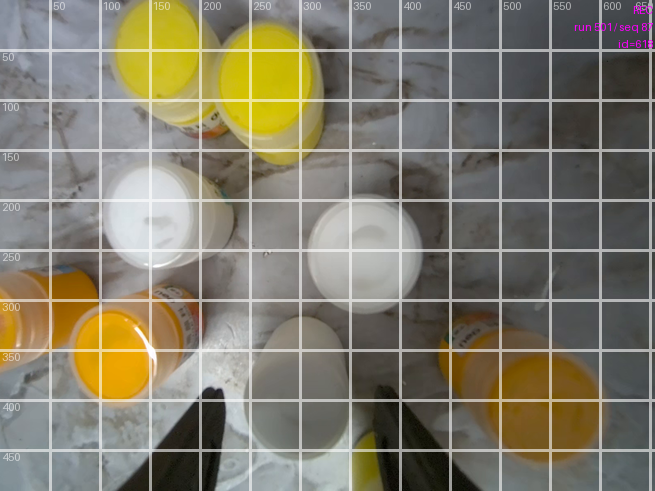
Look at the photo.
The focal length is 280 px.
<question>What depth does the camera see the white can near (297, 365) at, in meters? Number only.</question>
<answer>0.086</answer>
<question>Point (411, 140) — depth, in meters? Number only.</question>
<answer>0.114</answer>
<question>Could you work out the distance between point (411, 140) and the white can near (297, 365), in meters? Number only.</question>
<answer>0.090</answer>
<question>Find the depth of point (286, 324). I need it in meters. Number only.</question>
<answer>0.113</answer>
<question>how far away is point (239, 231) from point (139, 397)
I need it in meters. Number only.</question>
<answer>0.066</answer>
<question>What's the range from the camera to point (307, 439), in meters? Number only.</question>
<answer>0.086</answer>
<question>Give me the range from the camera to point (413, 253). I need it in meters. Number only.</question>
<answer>0.083</answer>
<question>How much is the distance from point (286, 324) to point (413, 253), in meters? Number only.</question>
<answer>0.059</answer>
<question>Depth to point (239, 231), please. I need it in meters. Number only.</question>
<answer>0.116</answer>
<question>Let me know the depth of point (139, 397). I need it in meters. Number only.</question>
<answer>0.087</answer>
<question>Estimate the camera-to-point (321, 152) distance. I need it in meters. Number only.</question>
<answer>0.114</answer>
